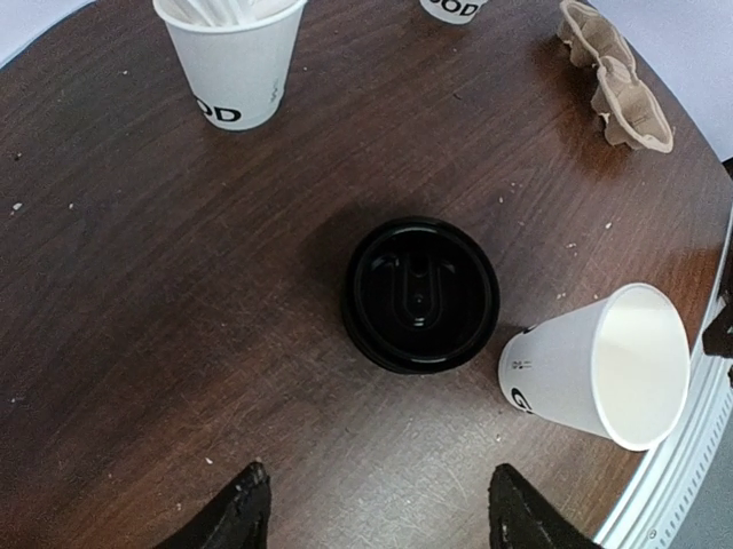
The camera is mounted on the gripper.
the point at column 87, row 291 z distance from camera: 20.5 centimeters.
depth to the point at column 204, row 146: 24.4 centimeters.
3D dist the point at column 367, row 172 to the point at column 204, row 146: 11.9 centimeters.
